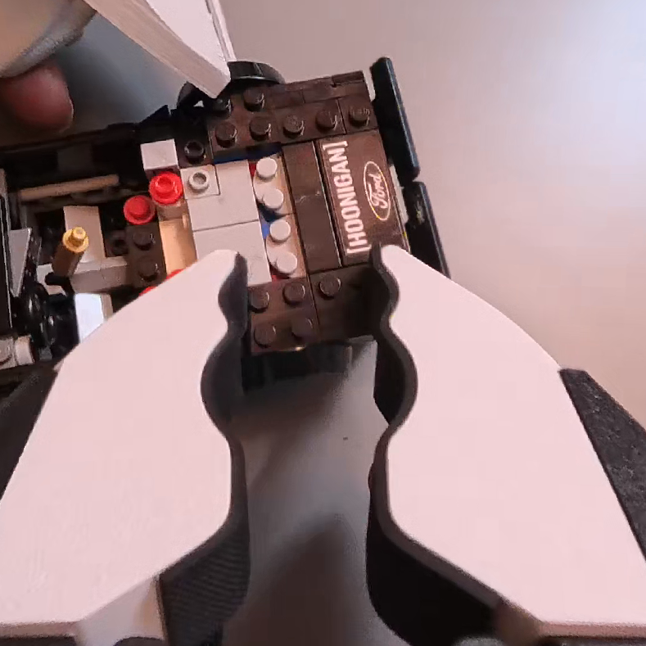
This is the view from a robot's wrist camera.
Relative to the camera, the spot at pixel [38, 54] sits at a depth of 143 millimetres.
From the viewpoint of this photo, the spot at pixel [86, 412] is 86 millimetres away.
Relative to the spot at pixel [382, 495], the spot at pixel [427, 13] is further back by 117 millimetres.
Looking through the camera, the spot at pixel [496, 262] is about 178 millimetres away.
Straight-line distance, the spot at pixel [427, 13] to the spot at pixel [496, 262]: 79 millimetres.
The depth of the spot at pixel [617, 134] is 188 millimetres.
